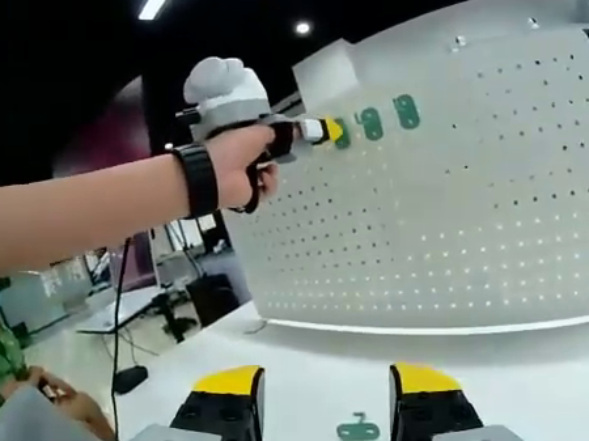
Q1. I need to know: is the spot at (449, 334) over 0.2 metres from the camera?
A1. Yes

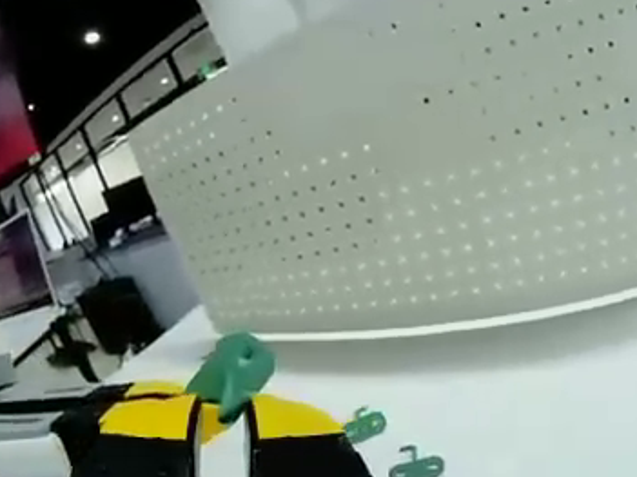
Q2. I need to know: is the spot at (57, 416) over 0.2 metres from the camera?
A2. No

